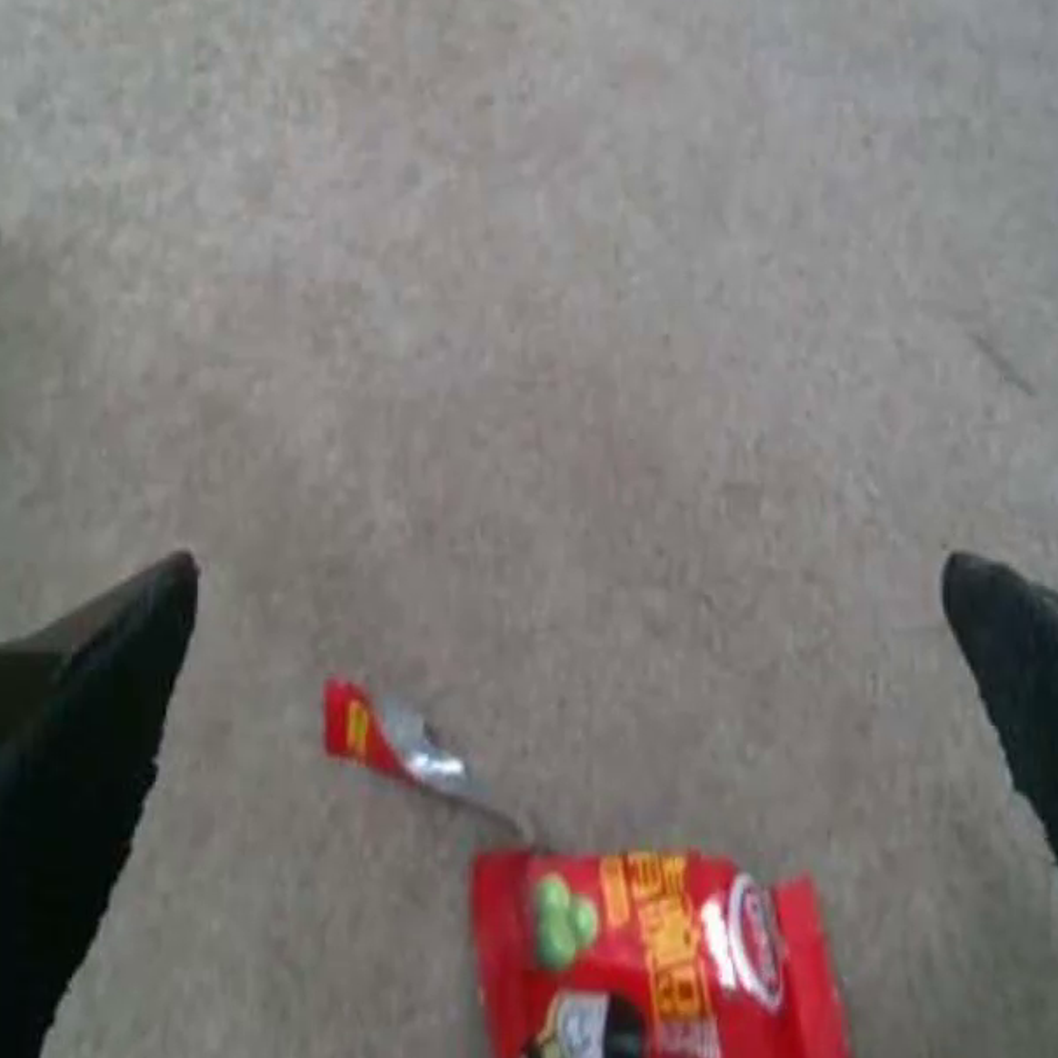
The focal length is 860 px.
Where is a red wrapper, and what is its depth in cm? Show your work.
Location: (658, 985)
Opposite edges: (482, 991), (834, 986)
Span in pixels = sqrt((834 - 482)**2 + (991 - 986)**2) = 352 px
Actual span ~ 7.2 cm
Depth = focal length * actual span / span in pixels = 860 * 7.2 / 352 = 17.6 cm
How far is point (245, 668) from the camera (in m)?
0.210
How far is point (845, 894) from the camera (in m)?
0.181
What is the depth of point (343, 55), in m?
0.306
